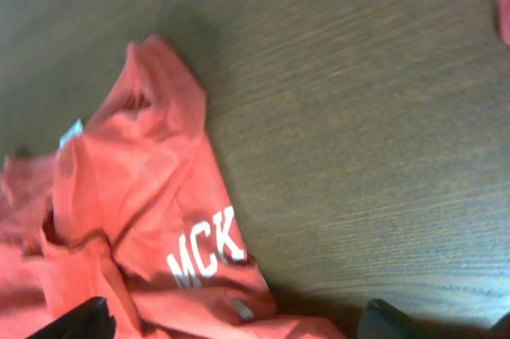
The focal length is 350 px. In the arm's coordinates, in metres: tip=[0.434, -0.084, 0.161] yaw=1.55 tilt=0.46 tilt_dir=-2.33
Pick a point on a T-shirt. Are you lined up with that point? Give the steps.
T-shirt: at (143, 201)
Spot straight below the gripper: (316, 211)
Offset right in the image ≈ -0.134 m
Offset up in the image ≈ 0.002 m
Image right, in the arm's axes = (cos(yaw), sin(yaw)) = (cos(1.55), sin(1.55)) = (0.021, 1.000)
Image up, in the arm's axes = (-sin(yaw), cos(yaw)) = (-1.000, 0.021)
Move = offset right · image right + offset up · image up = -0.134 · (0.021, 1.000) + 0.002 · (-1.000, 0.021) = (-0.005, -0.134) m
New position = tip + move = (0.434, -0.084) + (-0.005, -0.134) = (0.429, -0.218) m
Length of the move = √((-0.005)² + (-0.134)²) = 0.134 m
Lined up (within 0.02 m)? 0.134 ≥ 0.02, so no
